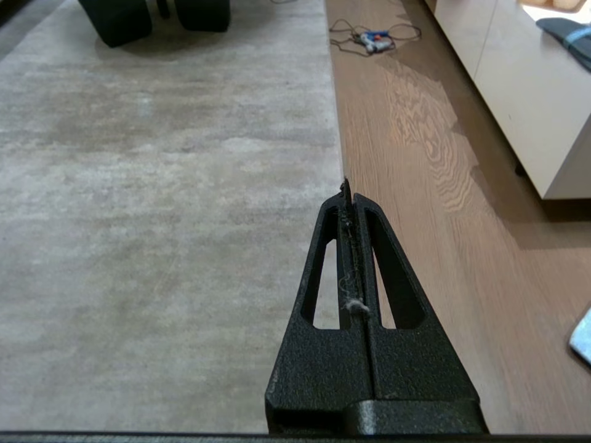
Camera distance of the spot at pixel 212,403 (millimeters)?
750 millimeters

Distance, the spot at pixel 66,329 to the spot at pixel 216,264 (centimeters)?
34.3 centimeters

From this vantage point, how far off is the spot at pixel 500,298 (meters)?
0.871 meters

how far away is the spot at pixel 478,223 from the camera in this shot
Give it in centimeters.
102.3 centimeters

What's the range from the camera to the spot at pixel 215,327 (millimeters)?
859 millimeters

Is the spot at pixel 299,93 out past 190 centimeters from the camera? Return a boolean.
false

